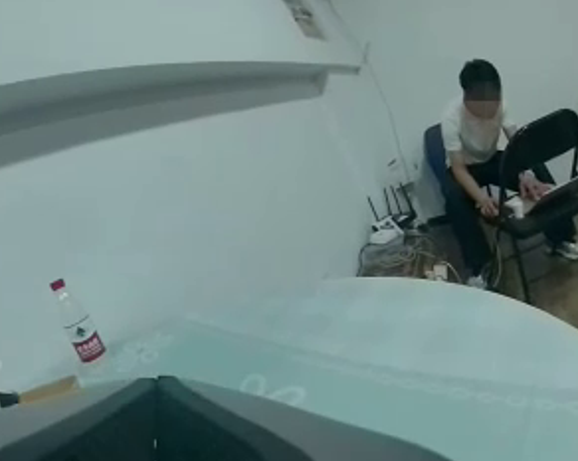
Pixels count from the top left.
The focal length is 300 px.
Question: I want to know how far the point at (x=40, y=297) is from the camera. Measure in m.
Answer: 0.582 meters or so.

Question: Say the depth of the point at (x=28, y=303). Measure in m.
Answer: Estimated at 0.553 meters.

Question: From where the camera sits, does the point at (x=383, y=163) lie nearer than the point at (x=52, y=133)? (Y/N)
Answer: N

